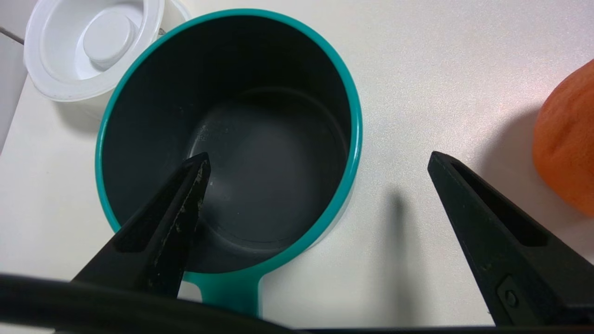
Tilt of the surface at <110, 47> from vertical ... 88°
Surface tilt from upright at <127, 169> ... 5°
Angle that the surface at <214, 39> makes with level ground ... 85°
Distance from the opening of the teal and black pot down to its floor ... 6.2 cm
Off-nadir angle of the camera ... 17°
